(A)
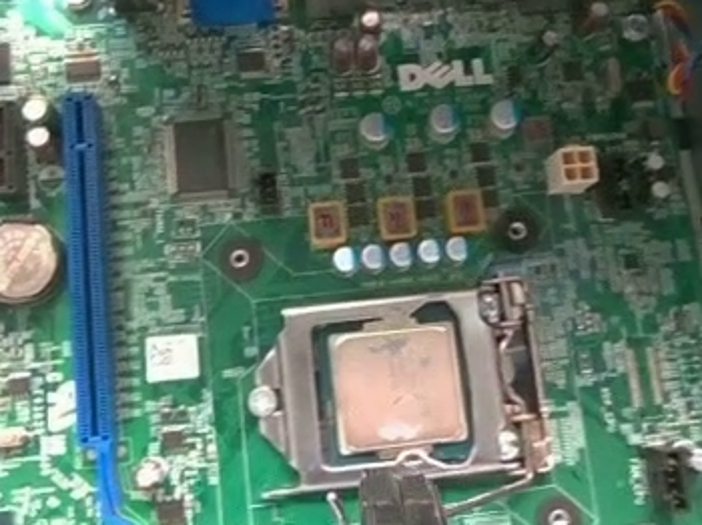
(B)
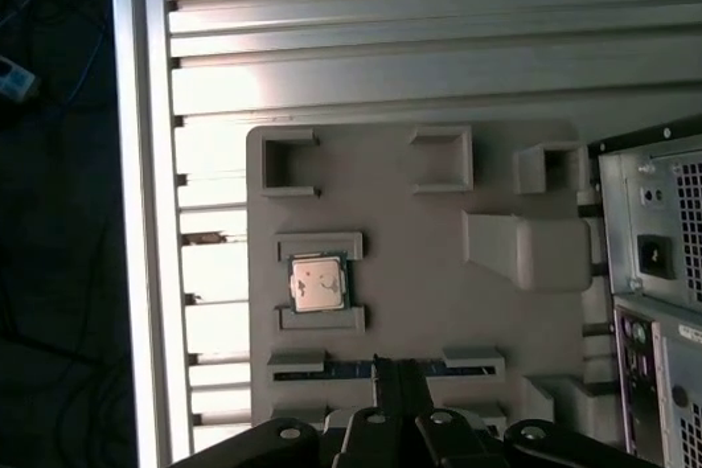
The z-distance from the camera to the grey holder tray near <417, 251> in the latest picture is 343 millimeters.
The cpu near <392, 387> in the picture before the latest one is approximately 32 millimeters in width.
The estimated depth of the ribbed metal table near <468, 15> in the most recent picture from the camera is 357 millimeters.
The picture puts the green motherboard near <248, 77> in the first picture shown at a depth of 218 millimeters.
